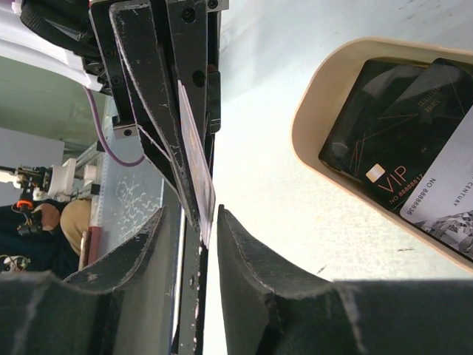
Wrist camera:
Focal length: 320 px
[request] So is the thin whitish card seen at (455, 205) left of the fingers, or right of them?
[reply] Right
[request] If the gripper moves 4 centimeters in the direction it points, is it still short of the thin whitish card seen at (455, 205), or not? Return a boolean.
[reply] False
